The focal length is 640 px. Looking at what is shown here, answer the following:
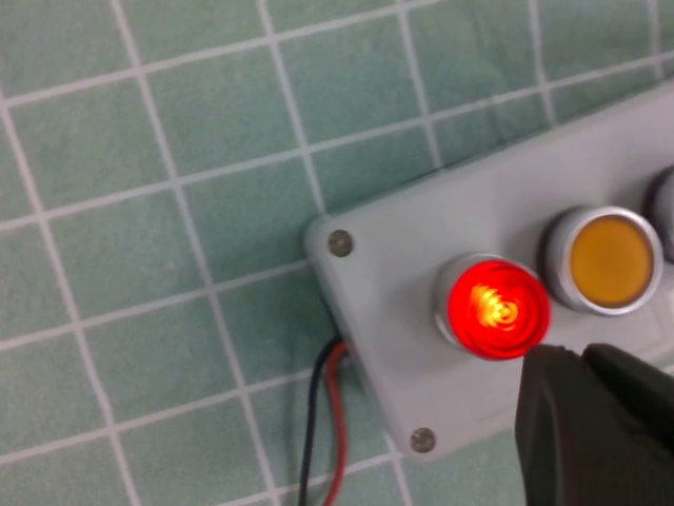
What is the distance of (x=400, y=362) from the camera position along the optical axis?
17.1 cm

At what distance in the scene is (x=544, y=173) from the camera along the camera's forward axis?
17.5 cm

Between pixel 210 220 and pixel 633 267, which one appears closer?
pixel 633 267

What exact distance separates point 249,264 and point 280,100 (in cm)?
6.0

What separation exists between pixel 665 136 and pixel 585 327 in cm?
5.8

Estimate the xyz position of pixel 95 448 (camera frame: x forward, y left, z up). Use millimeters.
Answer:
(226, 82, -66)

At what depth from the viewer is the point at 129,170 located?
0.22 meters

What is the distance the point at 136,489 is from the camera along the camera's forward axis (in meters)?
0.23

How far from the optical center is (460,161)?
23.8 centimetres

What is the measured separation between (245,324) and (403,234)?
0.08 meters

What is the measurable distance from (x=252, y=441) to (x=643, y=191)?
0.502ft

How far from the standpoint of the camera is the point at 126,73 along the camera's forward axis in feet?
0.73

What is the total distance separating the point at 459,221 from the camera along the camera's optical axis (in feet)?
0.56

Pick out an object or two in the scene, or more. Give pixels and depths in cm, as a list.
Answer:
- button switch [495,307]: 15.6 cm

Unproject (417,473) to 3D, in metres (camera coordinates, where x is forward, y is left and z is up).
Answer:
(0.240, -0.033, -0.080)

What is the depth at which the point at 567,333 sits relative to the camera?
177 mm

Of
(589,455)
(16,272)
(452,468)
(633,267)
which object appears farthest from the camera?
(452,468)
